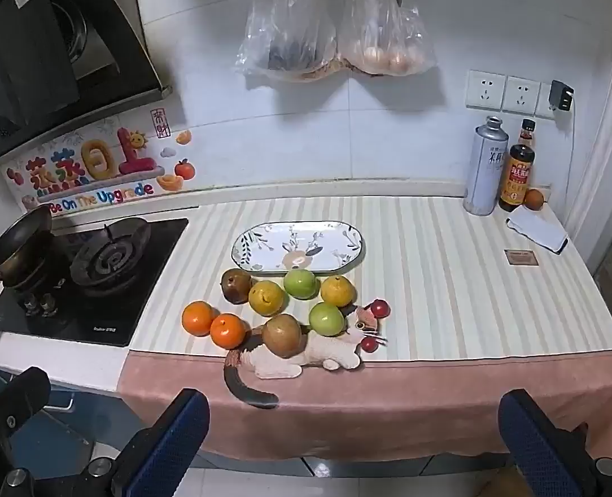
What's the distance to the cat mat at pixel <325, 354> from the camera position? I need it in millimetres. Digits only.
560
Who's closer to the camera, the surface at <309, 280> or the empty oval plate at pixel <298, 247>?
surface at <309, 280>
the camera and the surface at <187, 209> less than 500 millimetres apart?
no
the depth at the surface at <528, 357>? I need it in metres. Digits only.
0.486
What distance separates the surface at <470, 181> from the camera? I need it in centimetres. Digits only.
75.8
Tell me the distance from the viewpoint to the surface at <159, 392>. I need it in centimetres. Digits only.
54.1
